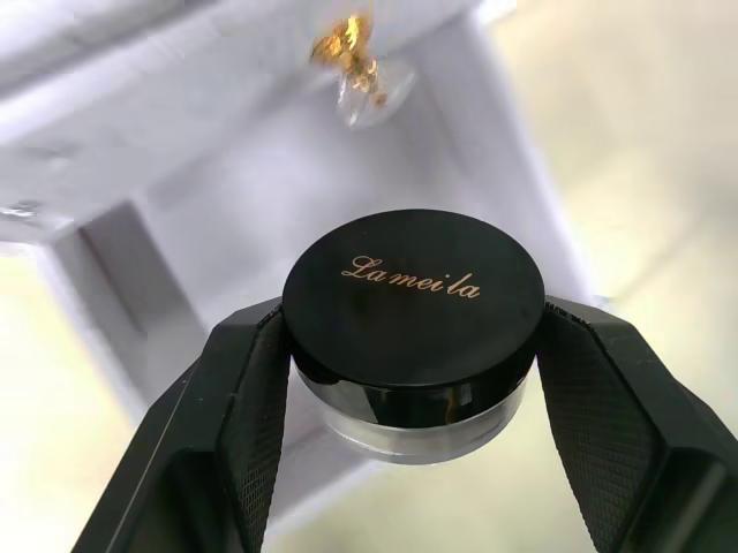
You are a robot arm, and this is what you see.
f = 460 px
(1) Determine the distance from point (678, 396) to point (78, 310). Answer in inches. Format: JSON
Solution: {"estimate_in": 6.8}
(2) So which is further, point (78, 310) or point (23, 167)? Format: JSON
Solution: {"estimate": "point (78, 310)"}
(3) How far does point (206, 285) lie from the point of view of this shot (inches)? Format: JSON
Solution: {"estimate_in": 6.3}
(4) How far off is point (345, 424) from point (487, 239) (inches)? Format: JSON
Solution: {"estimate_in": 1.9}
